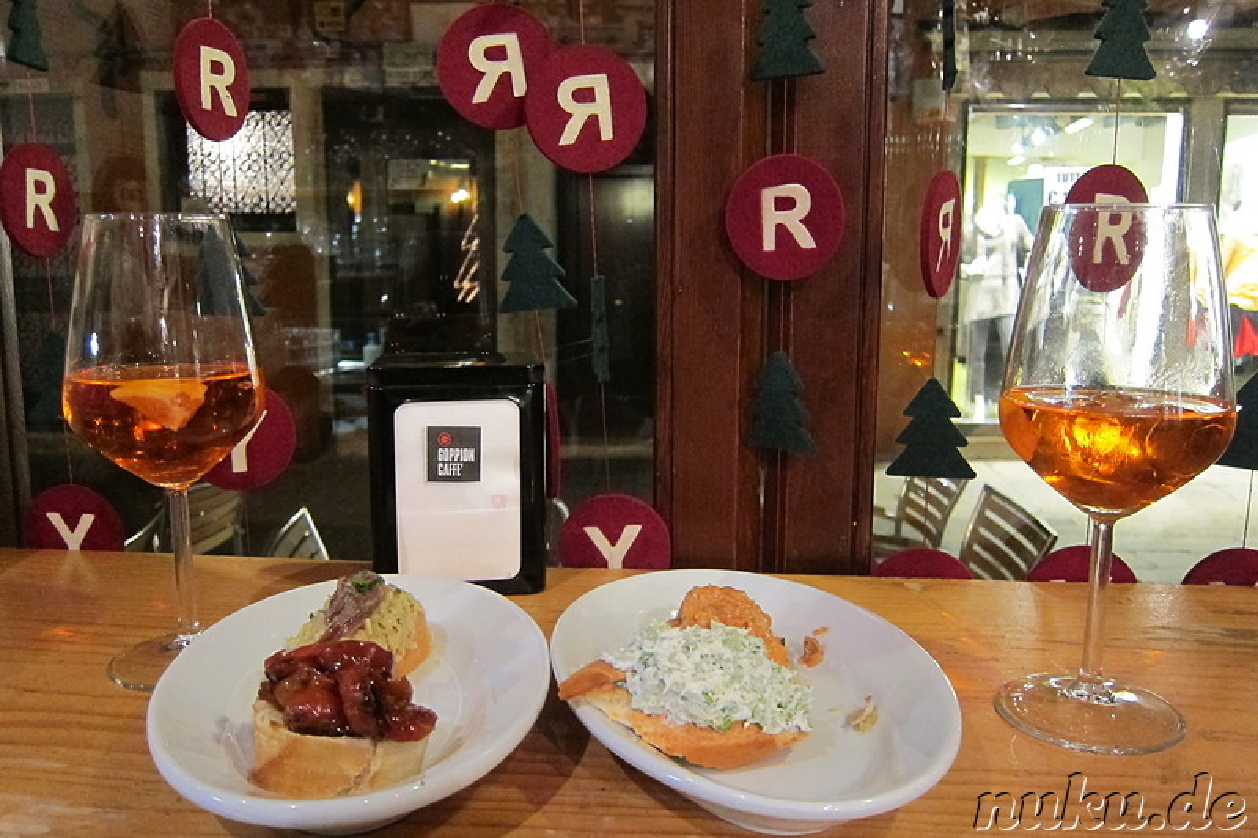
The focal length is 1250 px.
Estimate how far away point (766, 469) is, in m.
0.766
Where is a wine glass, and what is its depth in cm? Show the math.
Position in the image: (1114, 422)
Endpoints: (1085, 747), (1132, 205)
Size in the image = sqrt((1132 - 1085)^2 + (747 - 205)^2) = 544 px
Actual size: about 23.0 cm
Distance from the camera = focal length * actual size / size in the image = 1250 * 23.0 / 544 = 52.8 cm
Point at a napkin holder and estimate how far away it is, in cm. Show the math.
Position in the image: (458, 467)
Endpoints: (439, 357), (480, 584)
Size in the image = sqrt((480 - 439)^2 + (584 - 357)^2) = 231 px
Actual size: about 12.0 cm
Distance from the camera = focal length * actual size / size in the image = 1250 * 12.0 / 231 = 64.9 cm
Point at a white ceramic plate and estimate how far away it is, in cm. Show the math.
Position in the image: (837, 690)
Endpoints: (557, 631), (953, 757)
Size in the image = sqrt((953 - 557)^2 + (757 - 631)^2) = 416 px
Actual size: about 16.8 cm
Distance from the camera = focal length * actual size / size in the image = 1250 * 16.8 / 416 = 50.5 cm
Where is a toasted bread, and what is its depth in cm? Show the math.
Position in the image: (691, 735)
Endpoints: (565, 700), (785, 662)
Size in the image = sqrt((785 - 565)^2 + (700 - 662)^2) = 223 px
Actual size: about 8.7 cm
Distance from the camera = focal length * actual size / size in the image = 1250 * 8.7 / 223 = 48.8 cm
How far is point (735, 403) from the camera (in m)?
0.750
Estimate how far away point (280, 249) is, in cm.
83.1
